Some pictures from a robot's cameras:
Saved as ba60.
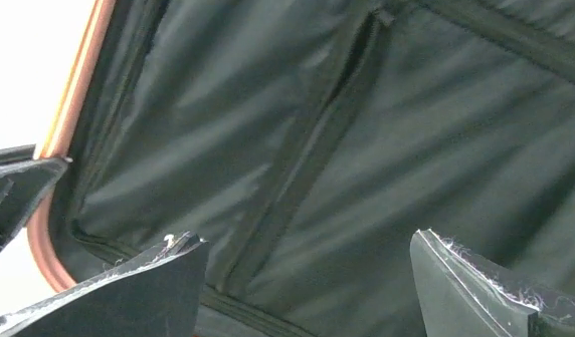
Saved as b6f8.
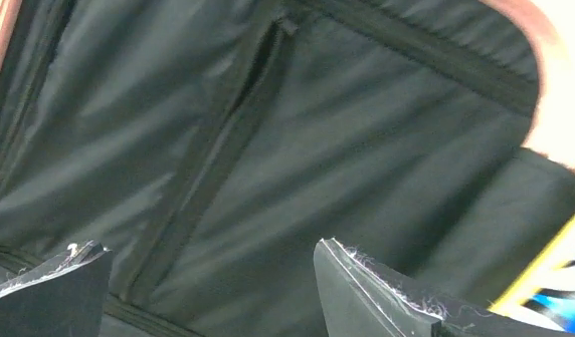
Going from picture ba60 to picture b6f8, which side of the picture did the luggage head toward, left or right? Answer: left
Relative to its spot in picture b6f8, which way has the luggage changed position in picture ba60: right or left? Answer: right
